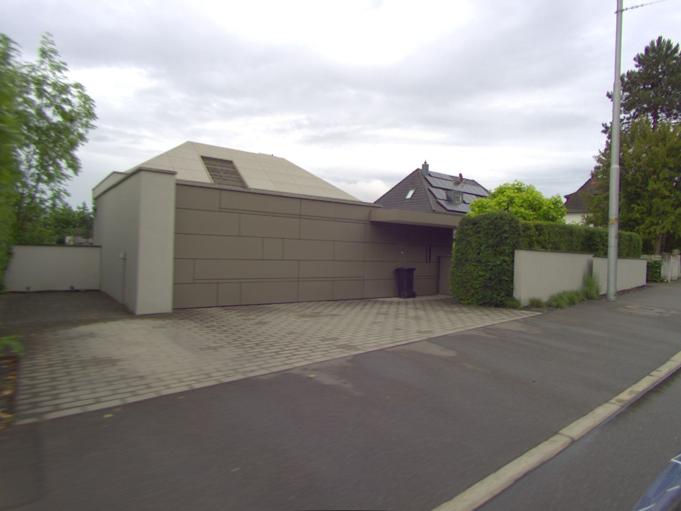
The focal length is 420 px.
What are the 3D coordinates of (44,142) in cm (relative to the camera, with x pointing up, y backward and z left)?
(350, -1366, 952)

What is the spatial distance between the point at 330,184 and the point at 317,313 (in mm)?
23766

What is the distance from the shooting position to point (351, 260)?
12.1m

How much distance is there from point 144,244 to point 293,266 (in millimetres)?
3693

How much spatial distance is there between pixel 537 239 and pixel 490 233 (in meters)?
2.44

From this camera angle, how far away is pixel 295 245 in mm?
10945

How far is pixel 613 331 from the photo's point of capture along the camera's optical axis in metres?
7.42

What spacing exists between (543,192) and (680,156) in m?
14.8

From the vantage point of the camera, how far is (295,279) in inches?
433

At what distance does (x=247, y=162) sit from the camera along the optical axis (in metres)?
29.3

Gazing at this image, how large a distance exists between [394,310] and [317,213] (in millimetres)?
3511

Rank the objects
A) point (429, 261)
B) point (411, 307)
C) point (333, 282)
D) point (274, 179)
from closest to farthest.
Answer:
point (411, 307), point (333, 282), point (429, 261), point (274, 179)

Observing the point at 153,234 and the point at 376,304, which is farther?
the point at 376,304

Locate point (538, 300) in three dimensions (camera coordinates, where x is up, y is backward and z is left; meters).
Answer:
(-1.05, -10.17, -4.78)

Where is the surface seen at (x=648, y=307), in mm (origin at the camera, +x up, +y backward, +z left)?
(-1221, -10205, -7475)

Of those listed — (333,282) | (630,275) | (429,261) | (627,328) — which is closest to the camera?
(627,328)

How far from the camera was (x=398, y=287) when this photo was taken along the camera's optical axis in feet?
43.2

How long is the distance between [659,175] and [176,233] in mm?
28715

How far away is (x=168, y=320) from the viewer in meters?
7.80

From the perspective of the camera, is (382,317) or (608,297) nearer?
(382,317)

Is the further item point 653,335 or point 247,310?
point 247,310

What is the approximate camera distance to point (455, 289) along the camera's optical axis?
11301 millimetres

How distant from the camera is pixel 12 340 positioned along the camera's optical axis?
5.93 metres
